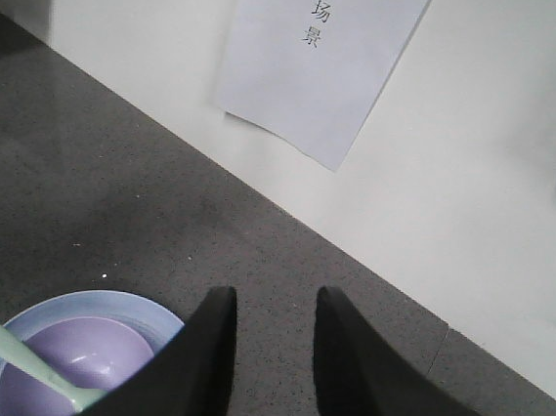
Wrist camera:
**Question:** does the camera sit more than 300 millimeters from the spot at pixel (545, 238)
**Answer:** yep

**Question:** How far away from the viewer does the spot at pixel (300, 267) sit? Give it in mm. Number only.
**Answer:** 682

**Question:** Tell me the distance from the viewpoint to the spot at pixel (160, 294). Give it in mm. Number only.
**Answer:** 582

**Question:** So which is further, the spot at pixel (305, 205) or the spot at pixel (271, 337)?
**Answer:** spot at pixel (305, 205)

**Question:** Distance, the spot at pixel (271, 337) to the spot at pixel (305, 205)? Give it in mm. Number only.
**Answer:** 229

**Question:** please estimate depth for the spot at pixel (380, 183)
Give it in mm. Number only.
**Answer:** 652

